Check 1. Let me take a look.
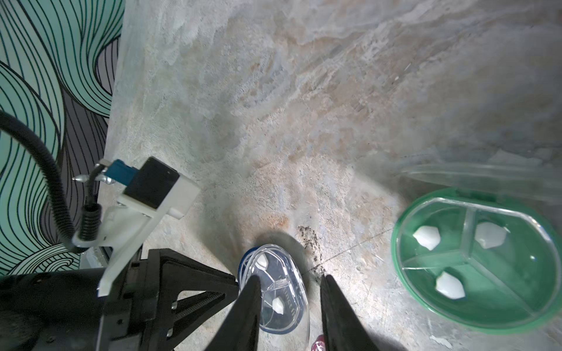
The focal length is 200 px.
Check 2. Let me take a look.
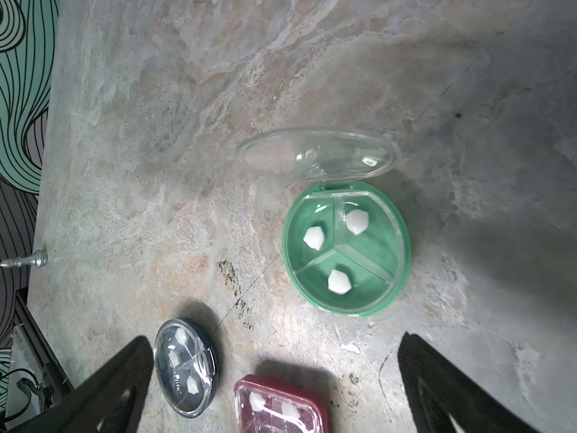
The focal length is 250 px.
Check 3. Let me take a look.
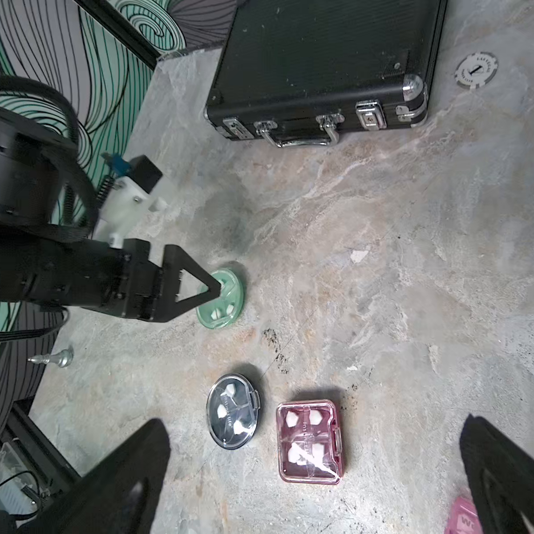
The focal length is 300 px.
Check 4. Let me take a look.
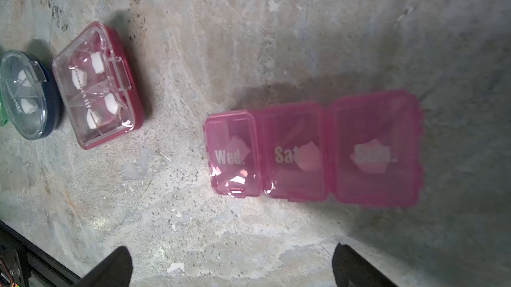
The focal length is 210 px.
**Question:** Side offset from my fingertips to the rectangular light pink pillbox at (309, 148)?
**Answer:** right 0.036 meters

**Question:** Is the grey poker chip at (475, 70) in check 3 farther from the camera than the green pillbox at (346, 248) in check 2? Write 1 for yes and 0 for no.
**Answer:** 1

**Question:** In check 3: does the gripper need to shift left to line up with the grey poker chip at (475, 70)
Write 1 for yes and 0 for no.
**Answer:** 0

